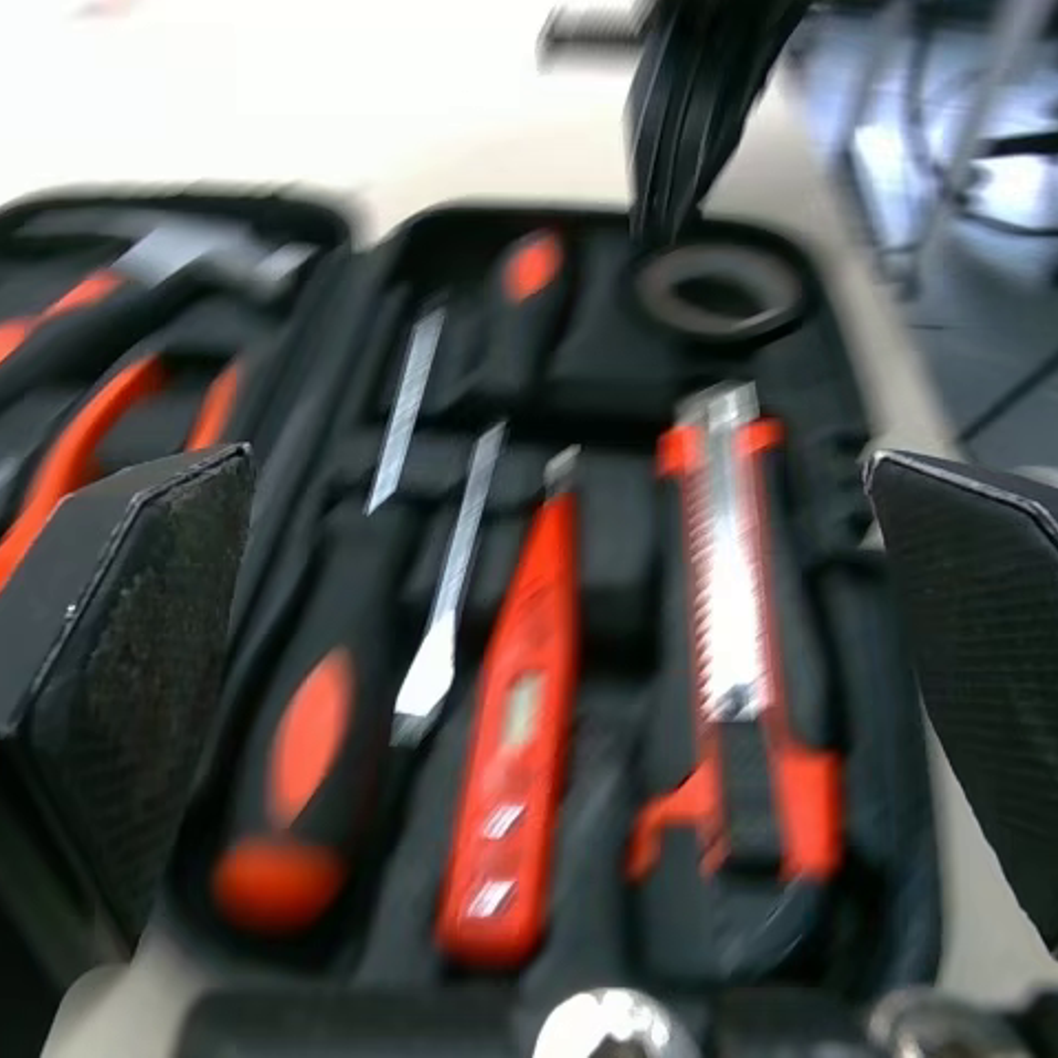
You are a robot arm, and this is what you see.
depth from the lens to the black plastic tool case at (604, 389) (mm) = 234
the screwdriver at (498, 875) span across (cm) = 2.0
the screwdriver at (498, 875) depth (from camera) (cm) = 15.7
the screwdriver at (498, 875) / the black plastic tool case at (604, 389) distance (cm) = 12.9
